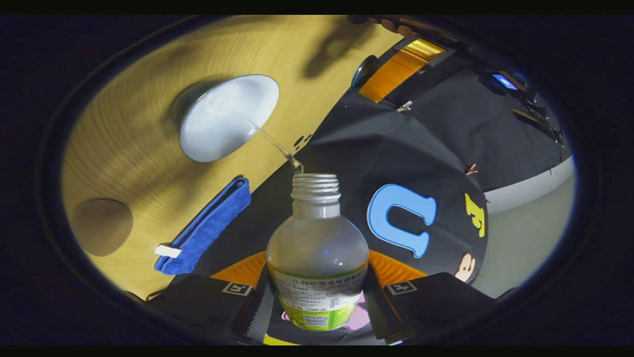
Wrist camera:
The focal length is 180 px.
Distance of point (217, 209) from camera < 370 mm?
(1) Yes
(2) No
1
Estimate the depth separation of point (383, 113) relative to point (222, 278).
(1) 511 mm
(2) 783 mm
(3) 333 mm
1
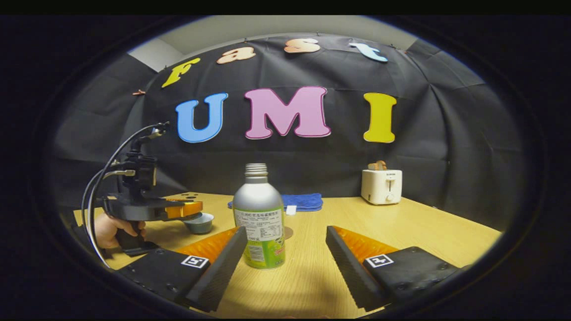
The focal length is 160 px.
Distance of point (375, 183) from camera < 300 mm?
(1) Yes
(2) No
2
